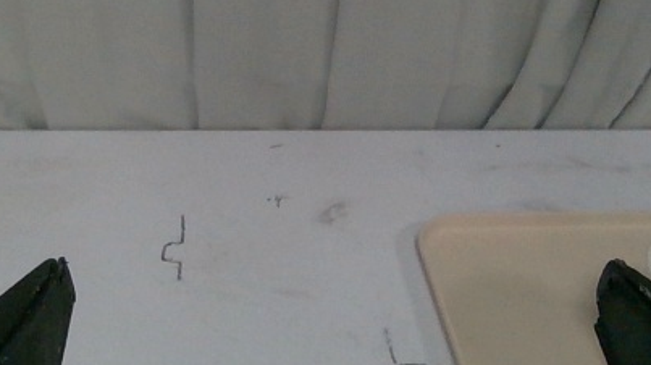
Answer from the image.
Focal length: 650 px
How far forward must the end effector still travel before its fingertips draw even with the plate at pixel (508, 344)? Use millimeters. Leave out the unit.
206
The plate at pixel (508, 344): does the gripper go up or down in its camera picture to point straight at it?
down
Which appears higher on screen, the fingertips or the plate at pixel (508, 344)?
the fingertips
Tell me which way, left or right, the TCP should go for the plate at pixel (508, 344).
right
